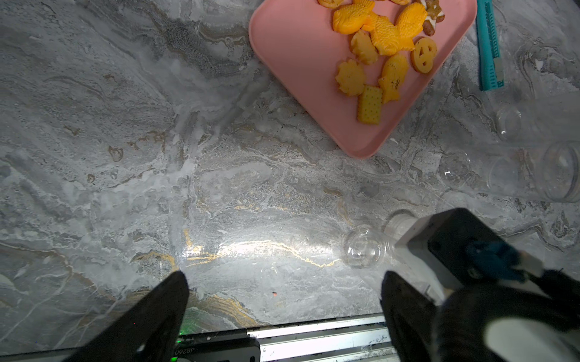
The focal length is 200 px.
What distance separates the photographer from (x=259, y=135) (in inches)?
9.83

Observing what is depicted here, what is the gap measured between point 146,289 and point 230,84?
239mm

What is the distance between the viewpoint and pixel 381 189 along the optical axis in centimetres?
29.4

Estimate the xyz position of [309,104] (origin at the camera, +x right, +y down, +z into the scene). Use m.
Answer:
(0.031, -0.081, 0.259)

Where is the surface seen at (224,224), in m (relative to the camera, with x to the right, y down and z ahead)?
(-0.074, 0.059, 0.244)

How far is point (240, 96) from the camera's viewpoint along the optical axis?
0.24 m

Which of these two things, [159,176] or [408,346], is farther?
[159,176]

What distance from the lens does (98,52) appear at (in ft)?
0.68

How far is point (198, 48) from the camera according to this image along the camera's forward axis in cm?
23.0

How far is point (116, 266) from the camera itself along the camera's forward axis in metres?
0.22

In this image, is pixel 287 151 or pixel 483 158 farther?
pixel 483 158

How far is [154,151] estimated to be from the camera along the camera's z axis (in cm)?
22.4

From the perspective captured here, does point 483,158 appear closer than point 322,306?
No

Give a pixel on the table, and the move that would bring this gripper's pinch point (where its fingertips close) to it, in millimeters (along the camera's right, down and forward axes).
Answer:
[126,156], offset (-171, -65, 122)

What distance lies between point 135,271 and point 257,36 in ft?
0.95

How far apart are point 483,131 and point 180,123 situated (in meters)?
0.46

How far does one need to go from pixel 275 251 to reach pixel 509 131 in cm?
44.2

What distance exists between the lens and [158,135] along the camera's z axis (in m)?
0.22
